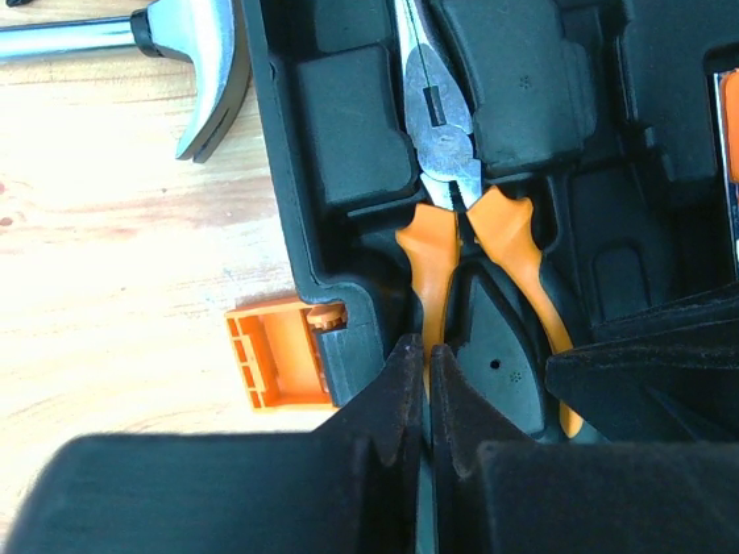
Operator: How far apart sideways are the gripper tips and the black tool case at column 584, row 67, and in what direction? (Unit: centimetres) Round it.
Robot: right: 4 centimetres
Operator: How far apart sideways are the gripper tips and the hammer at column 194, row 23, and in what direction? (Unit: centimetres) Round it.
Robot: left: 7 centimetres
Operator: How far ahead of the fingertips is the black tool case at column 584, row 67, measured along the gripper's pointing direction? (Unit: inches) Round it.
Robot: about 2 inches
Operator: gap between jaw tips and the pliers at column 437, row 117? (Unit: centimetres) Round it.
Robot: about 7 centimetres
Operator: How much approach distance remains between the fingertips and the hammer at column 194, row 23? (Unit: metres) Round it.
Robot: about 0.07 metres
